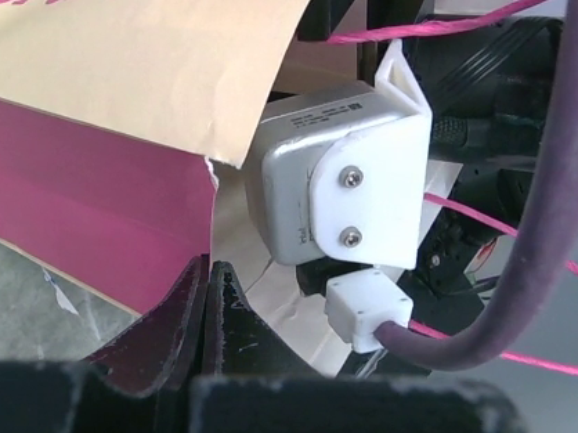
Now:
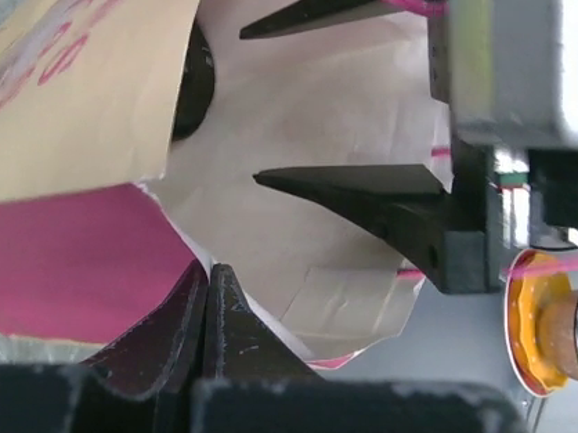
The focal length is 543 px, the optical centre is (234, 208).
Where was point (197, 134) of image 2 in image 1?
hidden
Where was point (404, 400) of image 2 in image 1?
on the gripper
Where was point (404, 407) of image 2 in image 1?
on the gripper
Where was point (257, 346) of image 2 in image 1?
on the gripper
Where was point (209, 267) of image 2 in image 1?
on the gripper
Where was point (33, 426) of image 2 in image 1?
on the gripper
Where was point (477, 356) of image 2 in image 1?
out of view
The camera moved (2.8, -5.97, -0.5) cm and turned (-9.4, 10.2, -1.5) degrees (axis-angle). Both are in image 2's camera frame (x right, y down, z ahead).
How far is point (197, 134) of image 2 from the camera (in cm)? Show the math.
In image 1: hidden, so can't triangulate
Depth ≈ 35.4 cm
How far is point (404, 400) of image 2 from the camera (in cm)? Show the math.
In image 1: it moves with the camera, so can't triangulate
Depth ≈ 3.2 cm
